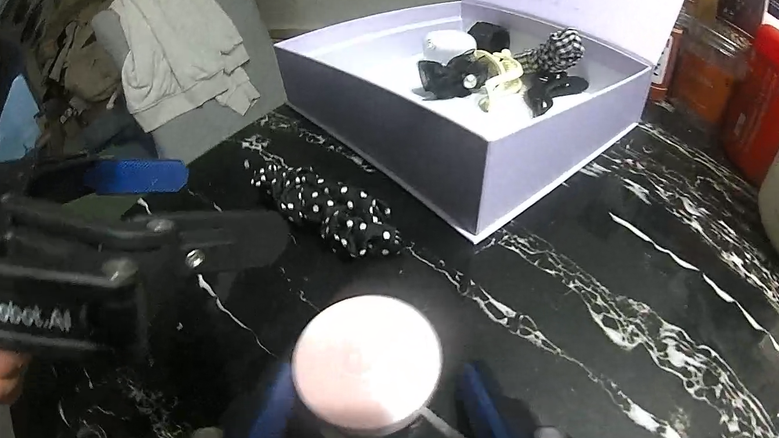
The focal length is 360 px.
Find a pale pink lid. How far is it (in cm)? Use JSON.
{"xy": [366, 364], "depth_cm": 11.2}
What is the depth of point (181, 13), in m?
0.58
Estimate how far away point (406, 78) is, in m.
0.29
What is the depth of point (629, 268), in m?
0.15
